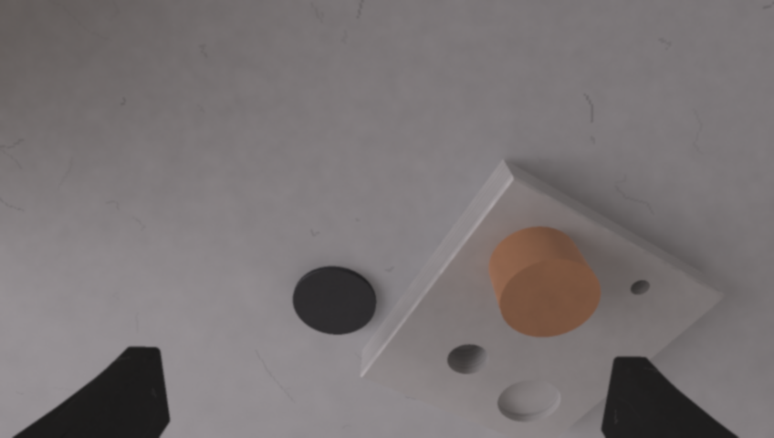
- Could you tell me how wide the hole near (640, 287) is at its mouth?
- about 0.2 inches
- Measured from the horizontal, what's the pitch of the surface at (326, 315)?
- about 0 deg
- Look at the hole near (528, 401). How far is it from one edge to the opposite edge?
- about 0.8 inches
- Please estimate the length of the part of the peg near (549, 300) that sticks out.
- about 0.6 inches
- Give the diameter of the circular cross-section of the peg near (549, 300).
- about 0.9 inches
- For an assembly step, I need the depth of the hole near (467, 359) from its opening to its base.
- about 0.4 inches
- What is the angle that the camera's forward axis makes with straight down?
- about 29 deg
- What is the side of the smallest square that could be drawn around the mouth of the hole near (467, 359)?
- about 0.5 inches
